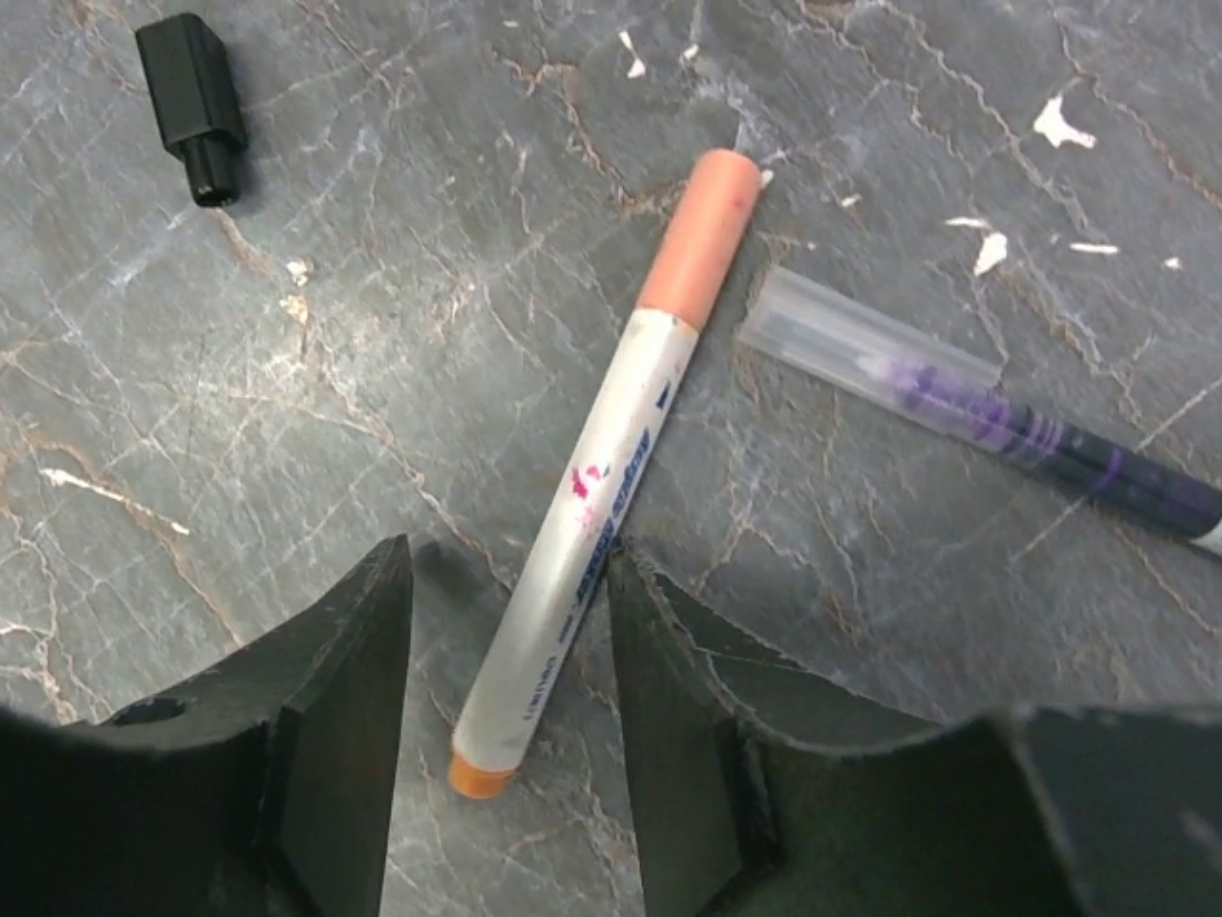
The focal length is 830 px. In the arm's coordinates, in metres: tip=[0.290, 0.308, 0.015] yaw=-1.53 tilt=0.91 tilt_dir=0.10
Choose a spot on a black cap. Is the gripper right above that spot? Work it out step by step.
Black cap: pixel (193, 106)
Spot straight below the gripper: (513, 551)
Offset right in the image ≈ -0.058 m
Offset up in the image ≈ 0.082 m
Image right, in the arm's axes = (cos(yaw), sin(yaw)) = (cos(-1.53), sin(-1.53)) = (0.041, -0.999)
Image up, in the arm's axes = (-sin(yaw), cos(yaw)) = (0.999, 0.041)
Move = offset right × image right + offset up × image up = -0.058 × (0.041, -0.999) + 0.082 × (0.999, 0.041) = (0.080, 0.061) m
Goal = tip + move = (0.290, 0.308) + (0.080, 0.061) = (0.370, 0.369) m
Distance to move = √(0.080² + 0.061²) = 0.101 m
Lined up (within 0.02 m)? 0.101 ≥ 0.02, so no
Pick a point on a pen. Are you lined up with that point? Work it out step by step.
Pen: pixel (520, 669)
Spot straight below the gripper: (513, 551)
Offset right in the image ≈ 0.002 m
Offset up in the image ≈ -0.020 m
Image right, in the arm's axes = (cos(yaw), sin(yaw)) = (cos(-1.53), sin(-1.53)) = (0.041, -0.999)
Image up, in the arm's axes = (-sin(yaw), cos(yaw)) = (0.999, 0.041)
Move = offset right × image right + offset up × image up = 0.002 × (0.041, -0.999) + (-0.020) × (0.999, 0.041) = (-0.020, -0.003) m
Goal = tip + move = (0.290, 0.308) + (-0.020, -0.003) = (0.270, 0.305) m
Distance to move = √((-0.020)² + (-0.003)²) = 0.02022 m
Lined up (within 0.02 m)? 0.02022 ≥ 0.02, so no
